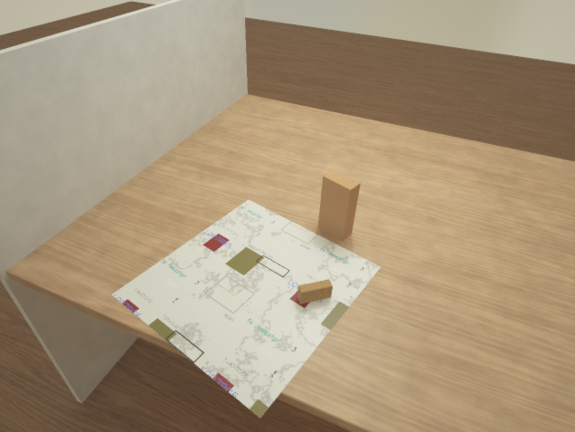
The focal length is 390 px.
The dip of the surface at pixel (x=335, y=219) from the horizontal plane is 90°.
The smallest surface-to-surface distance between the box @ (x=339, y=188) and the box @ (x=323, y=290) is 16.8 centimeters.
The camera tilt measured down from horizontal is 39°.
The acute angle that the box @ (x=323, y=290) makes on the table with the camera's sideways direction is 16°.
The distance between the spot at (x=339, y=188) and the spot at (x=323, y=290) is 24.1 centimeters.
